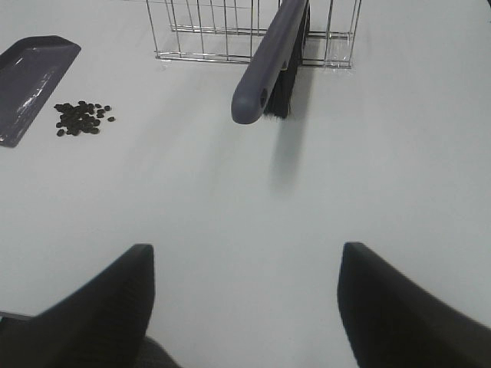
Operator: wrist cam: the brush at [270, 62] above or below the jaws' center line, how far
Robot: up 38 mm
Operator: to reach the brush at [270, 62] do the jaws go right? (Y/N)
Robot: Y
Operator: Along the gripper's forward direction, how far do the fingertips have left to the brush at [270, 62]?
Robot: 275 mm
